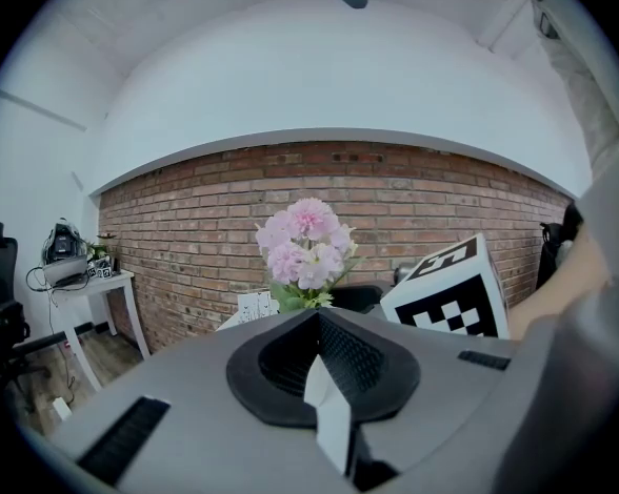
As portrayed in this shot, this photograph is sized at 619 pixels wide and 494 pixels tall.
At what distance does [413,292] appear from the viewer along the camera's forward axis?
74mm

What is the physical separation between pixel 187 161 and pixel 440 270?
110.4 cm

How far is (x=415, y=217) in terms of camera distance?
0.605m

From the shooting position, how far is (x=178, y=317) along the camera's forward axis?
782 mm

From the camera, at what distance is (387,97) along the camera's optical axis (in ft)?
1.431

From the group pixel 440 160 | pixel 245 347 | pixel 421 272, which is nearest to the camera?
pixel 245 347

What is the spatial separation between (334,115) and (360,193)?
0.332 metres

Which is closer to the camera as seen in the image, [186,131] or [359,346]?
[359,346]

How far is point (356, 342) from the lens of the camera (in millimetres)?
71

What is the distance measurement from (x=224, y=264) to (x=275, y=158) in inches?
21.67

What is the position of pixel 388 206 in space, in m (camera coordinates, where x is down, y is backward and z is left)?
(-0.171, -0.616, -0.339)

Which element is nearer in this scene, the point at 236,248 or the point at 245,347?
the point at 245,347

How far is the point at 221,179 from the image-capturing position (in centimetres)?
68.9

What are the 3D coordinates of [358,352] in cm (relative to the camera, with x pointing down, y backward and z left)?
(5.3, -7.0, -2.4)

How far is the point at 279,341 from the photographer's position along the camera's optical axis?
0.075 metres

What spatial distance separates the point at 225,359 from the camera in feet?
0.179

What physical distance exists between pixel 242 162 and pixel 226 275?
0.549m
